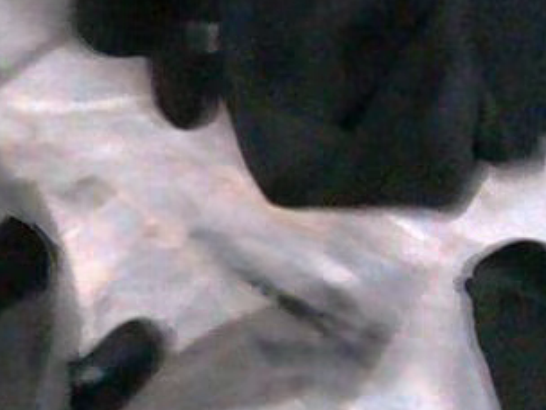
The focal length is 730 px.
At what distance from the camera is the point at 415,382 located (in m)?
0.705

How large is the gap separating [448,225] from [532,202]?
0.093 m

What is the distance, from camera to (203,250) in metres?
0.786

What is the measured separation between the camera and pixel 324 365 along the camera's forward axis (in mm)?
716

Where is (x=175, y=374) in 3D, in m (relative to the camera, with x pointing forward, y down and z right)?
(0.719, 0.172, -0.099)

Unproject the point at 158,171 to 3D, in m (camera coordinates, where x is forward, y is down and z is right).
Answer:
(0.843, -0.038, -0.134)

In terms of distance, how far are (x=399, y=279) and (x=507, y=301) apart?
674 millimetres

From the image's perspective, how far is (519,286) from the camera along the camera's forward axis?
0.091m

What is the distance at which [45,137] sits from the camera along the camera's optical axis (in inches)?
34.90

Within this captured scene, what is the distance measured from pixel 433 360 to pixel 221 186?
0.297m

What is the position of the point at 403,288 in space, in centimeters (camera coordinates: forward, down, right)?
(75.2, 8.7, 13.2)

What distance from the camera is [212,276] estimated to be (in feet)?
2.527

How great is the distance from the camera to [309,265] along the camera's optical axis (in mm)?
770

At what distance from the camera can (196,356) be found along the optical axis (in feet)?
2.386

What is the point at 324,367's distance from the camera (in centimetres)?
71.5

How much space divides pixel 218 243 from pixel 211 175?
8.9 centimetres
